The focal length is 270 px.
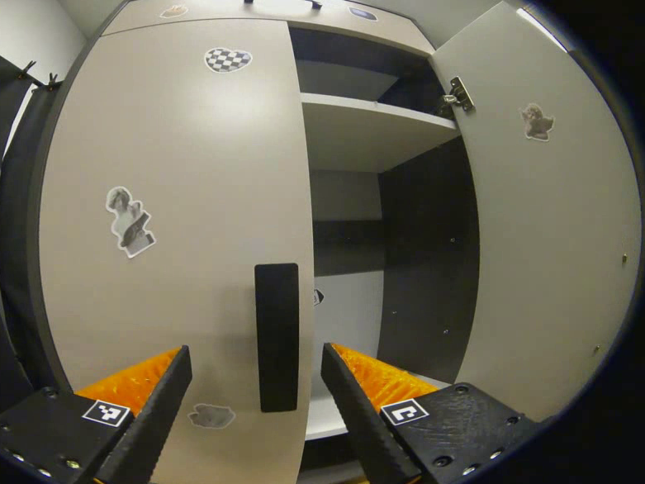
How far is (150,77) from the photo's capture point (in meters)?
0.168

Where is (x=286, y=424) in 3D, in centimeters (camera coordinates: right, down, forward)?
(-2.2, 20.8, 20.6)

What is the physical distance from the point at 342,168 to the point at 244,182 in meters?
0.355

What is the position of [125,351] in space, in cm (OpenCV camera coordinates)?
(-15.8, 10.9, 15.7)

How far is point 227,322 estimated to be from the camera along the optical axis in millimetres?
192

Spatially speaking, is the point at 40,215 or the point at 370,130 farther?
the point at 370,130

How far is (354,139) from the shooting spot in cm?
35.3

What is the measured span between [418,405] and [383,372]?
0.132ft

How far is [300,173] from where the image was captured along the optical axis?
0.710 feet

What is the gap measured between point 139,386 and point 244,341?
0.119 m

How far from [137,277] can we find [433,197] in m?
0.417

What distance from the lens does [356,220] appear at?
558mm

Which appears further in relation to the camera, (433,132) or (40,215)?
(433,132)

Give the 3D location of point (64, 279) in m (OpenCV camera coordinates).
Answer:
(-0.205, 0.038, 0.136)

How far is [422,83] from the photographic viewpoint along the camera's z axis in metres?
0.340

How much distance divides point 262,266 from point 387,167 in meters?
0.413

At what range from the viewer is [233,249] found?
0.639 feet

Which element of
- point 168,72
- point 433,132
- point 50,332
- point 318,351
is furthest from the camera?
point 318,351

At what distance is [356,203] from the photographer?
559mm

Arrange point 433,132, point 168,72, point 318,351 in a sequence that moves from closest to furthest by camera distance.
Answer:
point 168,72, point 433,132, point 318,351

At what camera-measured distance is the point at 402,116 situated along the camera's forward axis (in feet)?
0.909

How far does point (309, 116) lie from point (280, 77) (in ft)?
0.211

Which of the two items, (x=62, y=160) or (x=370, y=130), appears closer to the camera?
(x=62, y=160)
